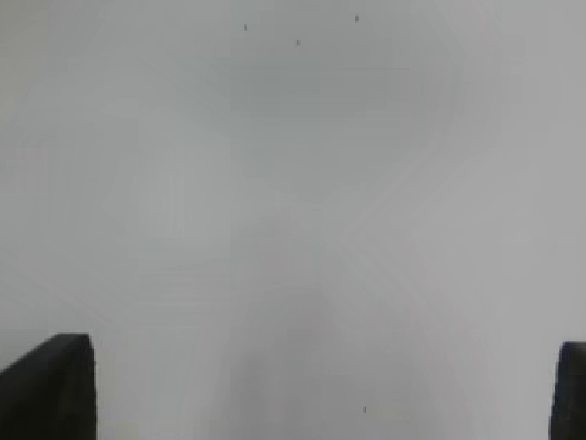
Question: Let me know the depth of the spot at (12, 118). Report lengths in cm.
Answer: The estimated depth of the spot at (12, 118) from the camera is 40.8 centimetres.

Question: Identify the one closer to the camera: the spot at (454, 19) or the spot at (0, 344).
Answer: When the spot at (454, 19) and the spot at (0, 344) are compared by distance to the camera, the closer is the spot at (0, 344).

Question: Judge whether the spot at (207, 310) lies more than 70 centimetres away from the camera. Reply YES or NO.
Answer: NO

Question: Checking: how far is the spot at (312, 122) from my camera right now? Report lengths in cm.
Answer: By my estimate, the spot at (312, 122) is 39.5 centimetres from the camera.

Question: How far does the spot at (454, 19) sit from the spot at (207, 310)? Report lengths in cm.
Answer: As the crow flies, the spot at (207, 310) to the spot at (454, 19) is 22.1 centimetres.

Question: For the log: distance between the spot at (0, 344) and the spot at (12, 118)? Report lengths in cm.
Answer: Between the spot at (0, 344) and the spot at (12, 118), the distance is 13.0 centimetres.

Question: Estimate the camera's range to the spot at (12, 330). Report lengths in cm.
Answer: The depth of the spot at (12, 330) is 35.2 centimetres.

